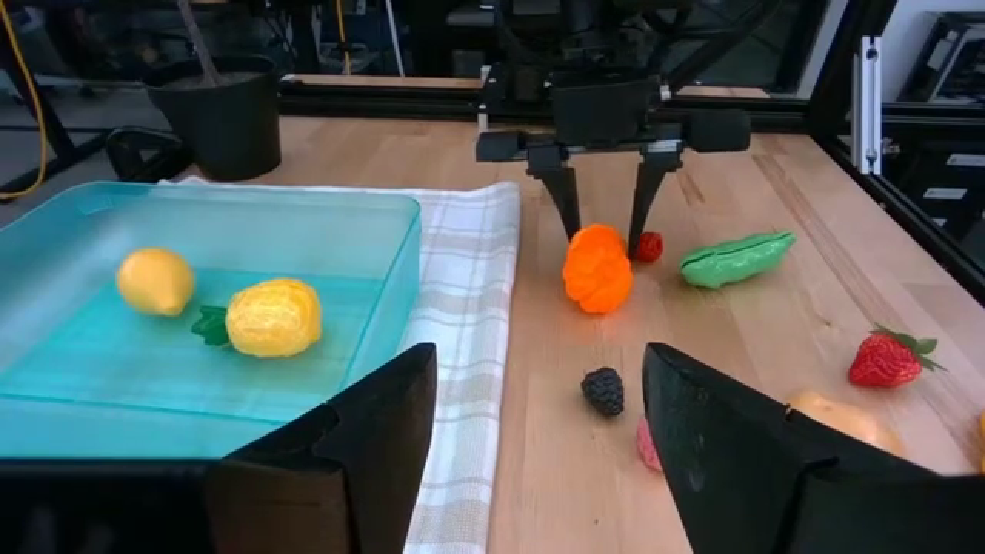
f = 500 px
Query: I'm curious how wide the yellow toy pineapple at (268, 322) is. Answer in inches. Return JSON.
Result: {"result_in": 1.6}
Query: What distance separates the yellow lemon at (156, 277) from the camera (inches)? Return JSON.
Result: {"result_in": 12.5}
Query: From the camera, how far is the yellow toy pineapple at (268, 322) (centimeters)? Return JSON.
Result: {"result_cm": 28.2}
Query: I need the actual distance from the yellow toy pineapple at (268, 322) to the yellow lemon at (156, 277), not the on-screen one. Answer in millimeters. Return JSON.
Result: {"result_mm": 99}
